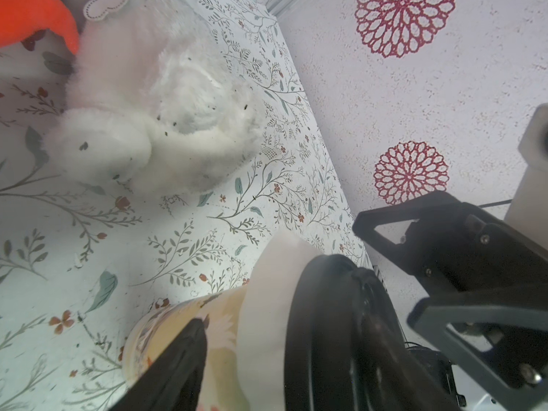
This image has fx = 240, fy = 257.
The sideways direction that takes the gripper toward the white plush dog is left.
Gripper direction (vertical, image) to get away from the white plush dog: down.
